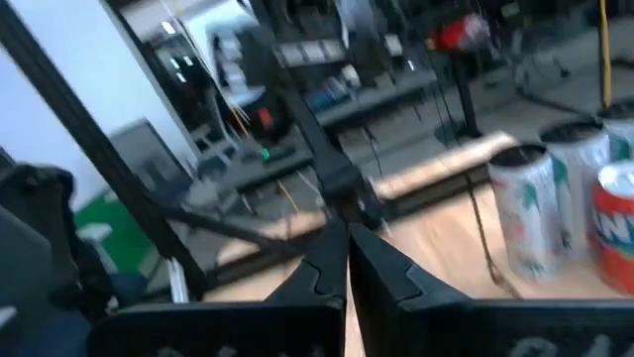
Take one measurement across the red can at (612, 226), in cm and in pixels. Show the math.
Real size ≈ 12.6 cm
Edge pixels: (612, 164), (612, 286)
Size in pixels = 286 - 164 = 122 px
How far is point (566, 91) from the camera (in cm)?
259.8
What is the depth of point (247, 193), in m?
1.069
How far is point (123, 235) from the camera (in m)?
2.757
